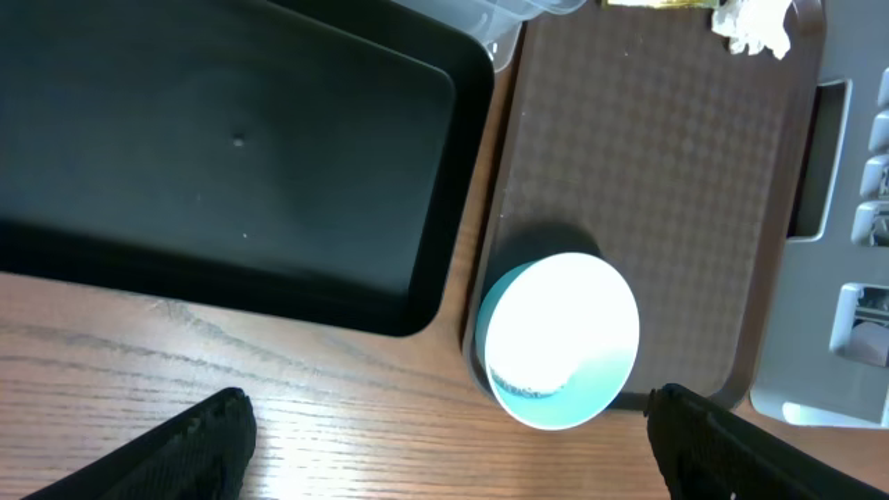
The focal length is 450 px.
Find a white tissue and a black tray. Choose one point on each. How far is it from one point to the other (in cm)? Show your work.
White tissue: pixel (748, 20), depth ≈ 35.6 cm
Black tray: pixel (242, 134), depth ≈ 26.5 cm
Gap in the image plane ≈ 37.9 cm
Depth gap = 35.6 - 26.5 = 9.1 cm
Total distance = √(gap in the image plane² + depth gap²) = √(37.9² + 9.1²) = 39.0 cm
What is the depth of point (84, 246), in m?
0.243
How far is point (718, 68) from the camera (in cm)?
38.6
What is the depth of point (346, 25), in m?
0.276
